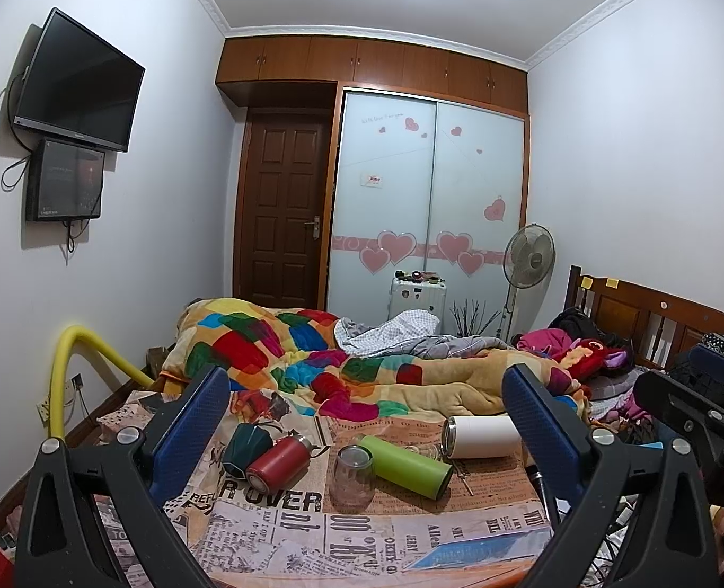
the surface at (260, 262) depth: 116.0 inches
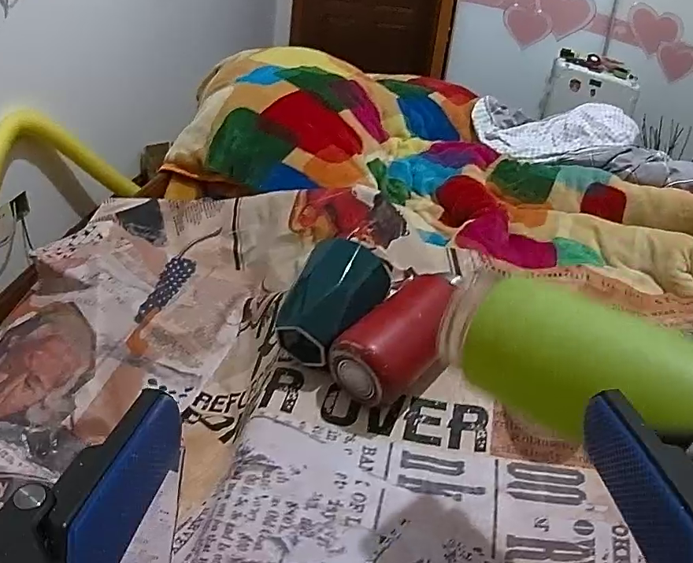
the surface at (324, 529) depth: 10.5 inches
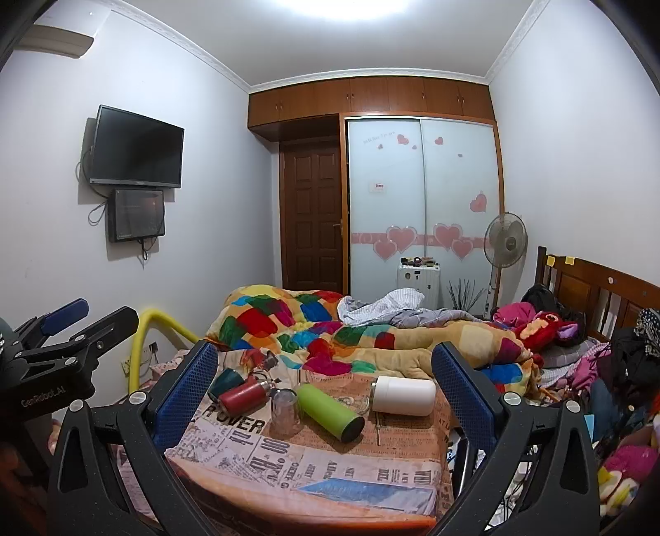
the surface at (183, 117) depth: 55.9 inches
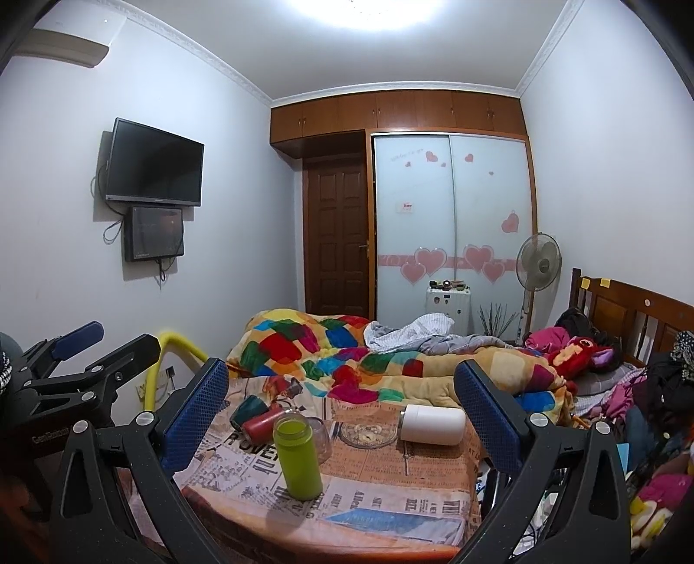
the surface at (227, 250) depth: 76.4 inches
